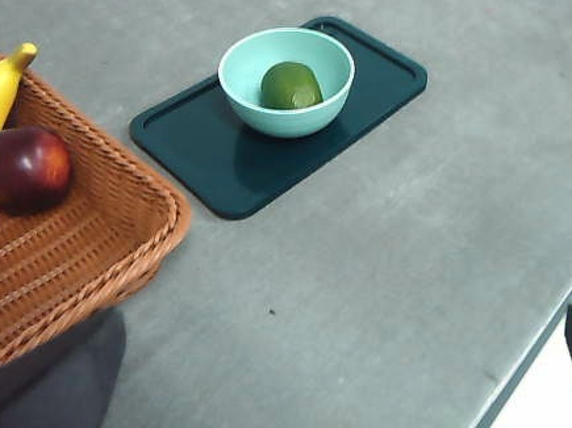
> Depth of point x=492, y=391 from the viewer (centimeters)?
40 cm
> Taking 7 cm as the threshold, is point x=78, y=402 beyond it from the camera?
Yes
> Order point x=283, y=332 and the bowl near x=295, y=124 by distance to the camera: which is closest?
Point x=283, y=332
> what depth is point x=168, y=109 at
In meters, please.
0.58 m
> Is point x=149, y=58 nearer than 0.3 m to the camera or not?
No
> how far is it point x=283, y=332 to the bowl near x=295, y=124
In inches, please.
7 in
